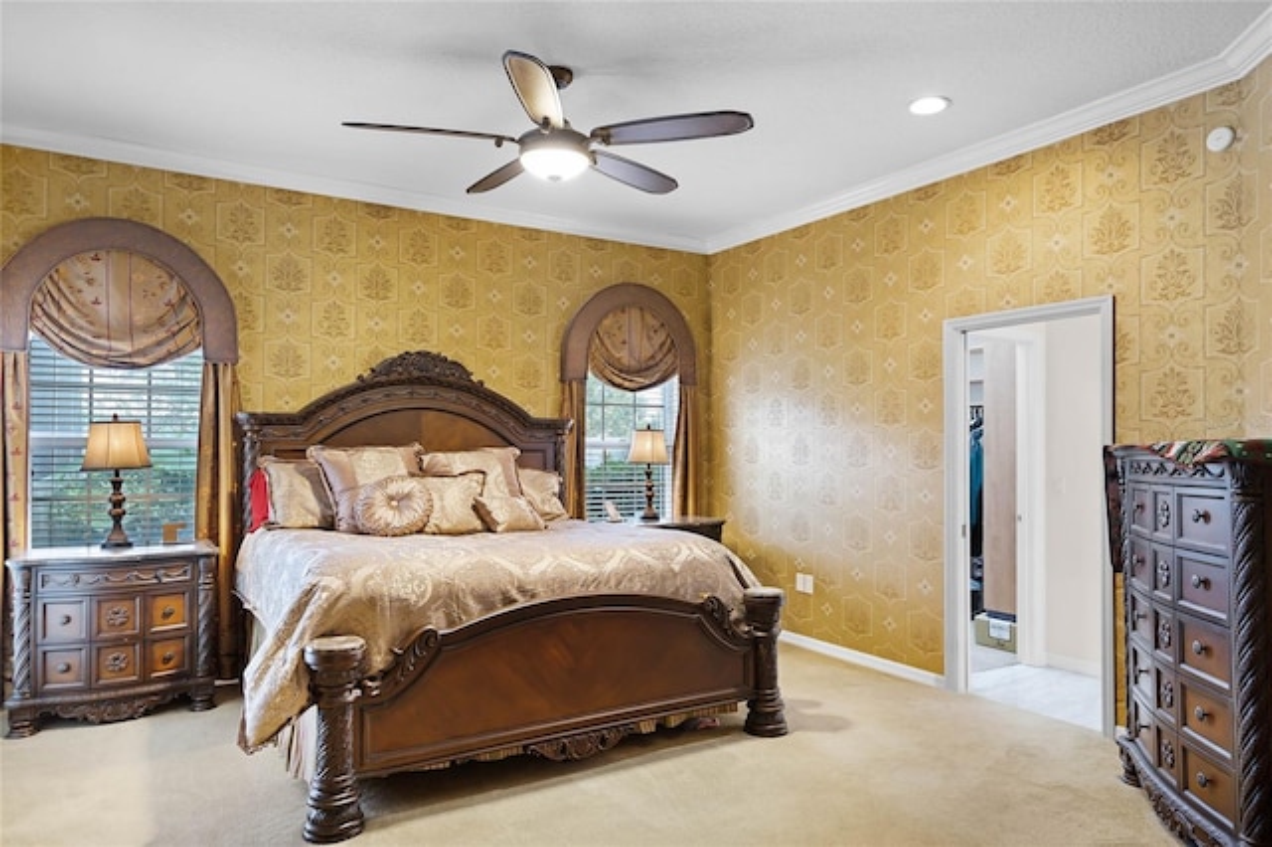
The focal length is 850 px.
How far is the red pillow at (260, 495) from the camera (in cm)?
441.4
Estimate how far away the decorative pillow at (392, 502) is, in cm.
406.2
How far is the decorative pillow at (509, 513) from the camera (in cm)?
430.9
